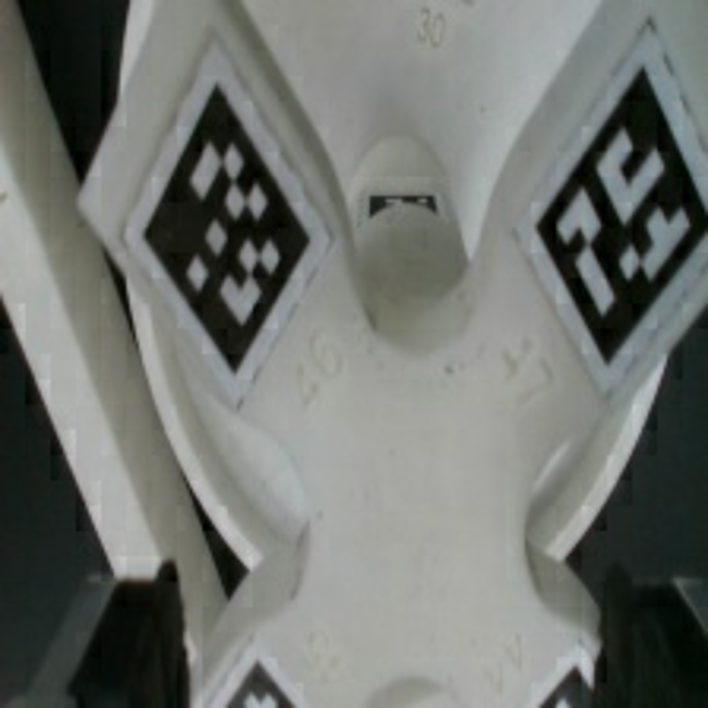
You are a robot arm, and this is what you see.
**Looking at this photo, what's the depth of the surface at [229, 579], in centimetres?**
24 centimeters

**Would you say the surface at [77, 513] is behind the surface at [320, 153], depth-wise, from the camera's view?**
yes

**distance from camera to the surface at [244, 143], in centimetres?**
8 centimeters

**Note to self: check how much farther the surface at [482, 77] is from the camera than the surface at [361, 655]. Give it in centimetres.**
8 centimeters

**the depth at the surface at [159, 128], in centimetres?**
8 centimeters

**how far the surface at [482, 77] from the surface at [361, 655]
Give it in centimetres.**
12 centimeters

